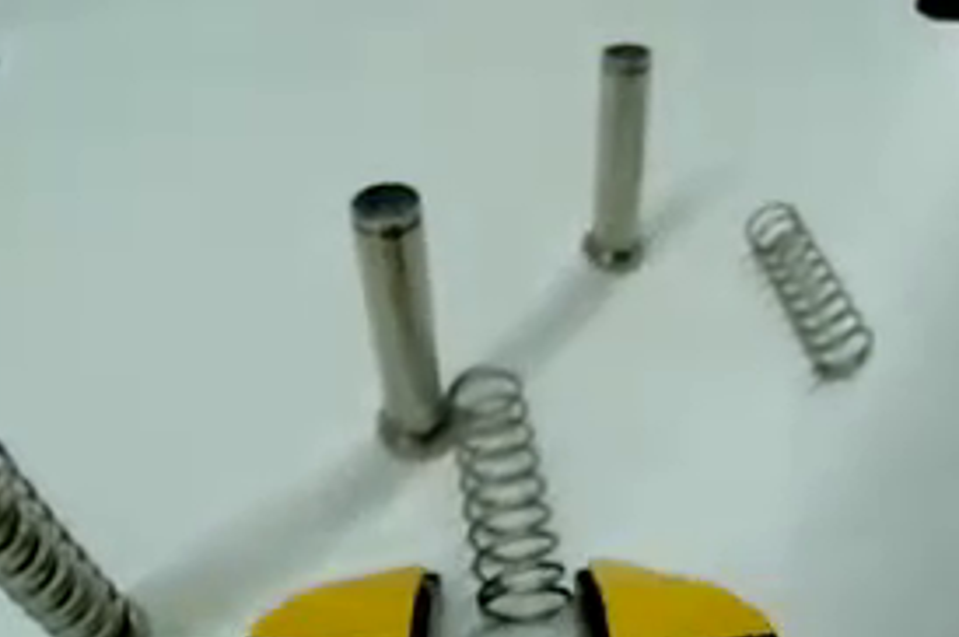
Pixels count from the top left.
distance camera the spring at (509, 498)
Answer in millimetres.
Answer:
around 137 millimetres
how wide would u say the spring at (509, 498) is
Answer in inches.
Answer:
around 0.7 inches
